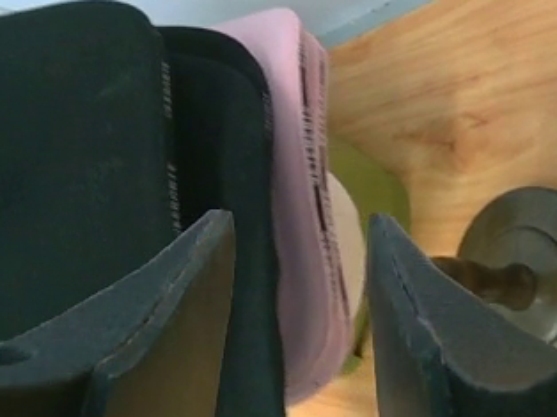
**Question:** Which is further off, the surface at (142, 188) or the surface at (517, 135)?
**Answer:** the surface at (517, 135)

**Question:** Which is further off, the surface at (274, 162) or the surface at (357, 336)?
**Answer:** the surface at (357, 336)

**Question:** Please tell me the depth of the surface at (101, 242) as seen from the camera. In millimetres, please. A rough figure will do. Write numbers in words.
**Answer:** two hundred one millimetres

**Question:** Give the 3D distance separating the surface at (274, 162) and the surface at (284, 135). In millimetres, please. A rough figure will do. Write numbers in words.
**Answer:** nine millimetres

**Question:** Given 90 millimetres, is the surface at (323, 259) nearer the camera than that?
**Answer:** nope

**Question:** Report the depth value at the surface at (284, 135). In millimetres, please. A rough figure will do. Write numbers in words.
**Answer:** two hundred twelve millimetres

